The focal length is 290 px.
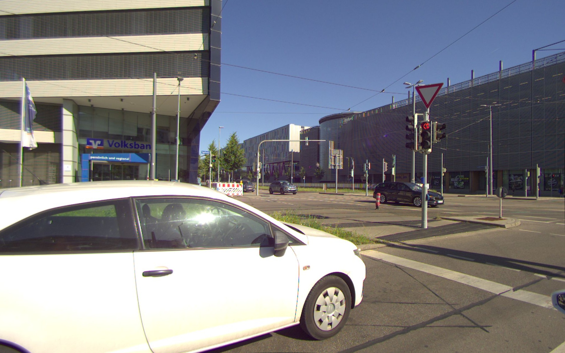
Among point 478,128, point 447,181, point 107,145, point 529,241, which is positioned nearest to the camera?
point 529,241

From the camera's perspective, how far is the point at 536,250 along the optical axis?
247 inches

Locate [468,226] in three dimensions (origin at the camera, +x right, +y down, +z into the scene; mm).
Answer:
(5741, 1425, 9050)

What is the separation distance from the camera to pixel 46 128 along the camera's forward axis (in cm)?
2806

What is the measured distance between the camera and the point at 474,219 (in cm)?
1017

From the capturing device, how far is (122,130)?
30.9 meters

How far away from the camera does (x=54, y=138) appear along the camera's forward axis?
92.3 feet

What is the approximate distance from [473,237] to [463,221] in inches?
101

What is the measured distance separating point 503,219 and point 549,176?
5611 centimetres

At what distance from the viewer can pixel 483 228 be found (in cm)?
878

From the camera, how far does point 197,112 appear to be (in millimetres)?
32288

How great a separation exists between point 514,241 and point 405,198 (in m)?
11.4

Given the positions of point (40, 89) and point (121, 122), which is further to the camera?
point (121, 122)

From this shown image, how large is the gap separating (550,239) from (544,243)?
1.96ft

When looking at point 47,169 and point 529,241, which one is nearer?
point 529,241

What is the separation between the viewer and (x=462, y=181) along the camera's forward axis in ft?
209

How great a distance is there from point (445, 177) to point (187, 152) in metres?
59.3

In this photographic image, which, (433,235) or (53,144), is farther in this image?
(53,144)

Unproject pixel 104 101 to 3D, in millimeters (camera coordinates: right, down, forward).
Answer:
(-17408, -7186, 27980)

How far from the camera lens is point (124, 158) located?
93.9ft

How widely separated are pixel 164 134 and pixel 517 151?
61.4m

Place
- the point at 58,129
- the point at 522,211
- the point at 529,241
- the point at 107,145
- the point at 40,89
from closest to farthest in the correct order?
the point at 529,241, the point at 522,211, the point at 40,89, the point at 58,129, the point at 107,145

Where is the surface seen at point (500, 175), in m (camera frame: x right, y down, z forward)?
(42.62, -0.64, 57.35)
